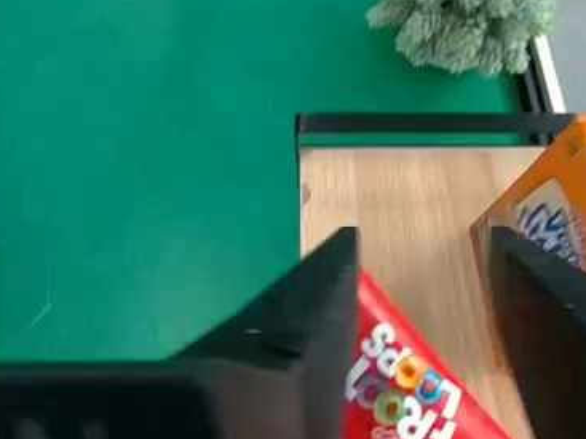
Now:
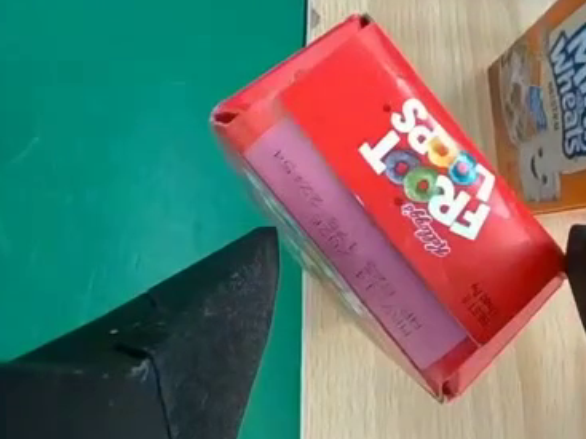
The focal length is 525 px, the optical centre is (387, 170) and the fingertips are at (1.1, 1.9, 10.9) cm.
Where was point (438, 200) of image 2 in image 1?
[406, 421]
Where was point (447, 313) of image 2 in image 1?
out of view
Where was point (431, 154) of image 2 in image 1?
[399, 375]
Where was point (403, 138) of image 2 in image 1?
[372, 362]
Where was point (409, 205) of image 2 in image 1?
[379, 428]
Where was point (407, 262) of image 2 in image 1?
out of view
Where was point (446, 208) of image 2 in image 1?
[414, 428]
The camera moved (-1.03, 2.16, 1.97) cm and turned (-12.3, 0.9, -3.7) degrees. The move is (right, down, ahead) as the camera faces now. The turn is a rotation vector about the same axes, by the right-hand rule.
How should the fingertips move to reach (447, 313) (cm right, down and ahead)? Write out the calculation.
In image 1: out of view, so can't triangulate
Estimated depth ≈ 10.2 cm
Right of the camera = (x - centre x) × depth / focal length = (447 - 387) × 10.2 / 525 = 1.2 cm
Down from the camera = (y - centre y) × depth / focal length = (313 - 170) × 10.2 / 525 = 2.8 cm
Offset = (right, down, depth) - fingertips = (1.2, 2.8, 10.2) - (1.1, 1.9, 10.9) = (0.1, 0.9, -0.7) cm
Would the fingertips close on that exact spot? yes
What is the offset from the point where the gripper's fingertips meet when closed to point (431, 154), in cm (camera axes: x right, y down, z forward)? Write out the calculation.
In image 1: (399, 375)
Lens distortion: small
Without the rotation = (399, 375) rotated by (12.3, -0.9, 3.7) degrees = (381, 254)
Shift in y = 254 - 154 = 100 px
Pixels from centre = 254 - 170 = 84 px
Depth = (focal length × move down - pixels from centre × move ahead) / shift = (525 × 2.16 - 84 × 1.97) / 100 = (1134 - 165.48) / 100 = 968.52 / 100 = 9.7 cm
Right of the camera = (x - centre x) × depth / focal length = (431 - 387) × 9.7 / 525 = 0.8 cm
Down from the camera = (y - centre y) × depth / focal length = (154 - 170) × 9.7 / 525 = -0.3 cm
Offset = (right, down, depth) - fingertips = (0.8, -0.3, 9.7) - (1.1, 1.9, 10.9) = (-0.3, -2.2, -1.2) cm
Would the fingertips close on that exact spot? no
